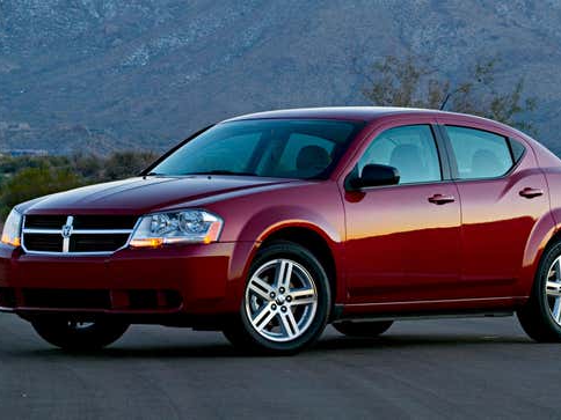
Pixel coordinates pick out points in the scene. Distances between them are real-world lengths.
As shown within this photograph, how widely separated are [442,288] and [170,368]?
2632 millimetres

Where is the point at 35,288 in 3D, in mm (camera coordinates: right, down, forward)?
(-1641, 528, 10791)

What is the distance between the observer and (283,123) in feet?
39.2

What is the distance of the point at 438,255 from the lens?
11870mm

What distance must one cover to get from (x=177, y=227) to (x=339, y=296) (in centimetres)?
138

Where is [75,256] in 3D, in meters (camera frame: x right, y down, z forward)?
(-1.34, 0.30, 10.57)

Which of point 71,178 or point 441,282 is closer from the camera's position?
point 441,282

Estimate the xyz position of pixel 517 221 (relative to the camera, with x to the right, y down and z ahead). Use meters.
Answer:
(1.85, 0.09, 12.49)

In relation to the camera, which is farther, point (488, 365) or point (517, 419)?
point (488, 365)

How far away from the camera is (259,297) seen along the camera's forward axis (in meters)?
10.8

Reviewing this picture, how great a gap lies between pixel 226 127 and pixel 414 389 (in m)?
3.83

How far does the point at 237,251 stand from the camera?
10.6 meters

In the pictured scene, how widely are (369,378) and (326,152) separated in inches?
94.7

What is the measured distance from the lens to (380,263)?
11.5 meters

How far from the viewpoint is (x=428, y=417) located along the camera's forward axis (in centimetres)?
803

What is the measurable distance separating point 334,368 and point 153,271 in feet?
4.35

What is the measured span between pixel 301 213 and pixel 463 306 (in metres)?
1.91

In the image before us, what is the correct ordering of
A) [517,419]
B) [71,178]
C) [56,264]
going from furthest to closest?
[71,178] > [56,264] > [517,419]

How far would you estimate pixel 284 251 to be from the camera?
1081 centimetres

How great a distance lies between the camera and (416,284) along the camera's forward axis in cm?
1173

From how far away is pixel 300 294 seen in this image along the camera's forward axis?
10913mm

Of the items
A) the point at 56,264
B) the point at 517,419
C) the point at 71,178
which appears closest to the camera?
the point at 517,419

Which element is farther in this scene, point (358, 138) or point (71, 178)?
point (71, 178)
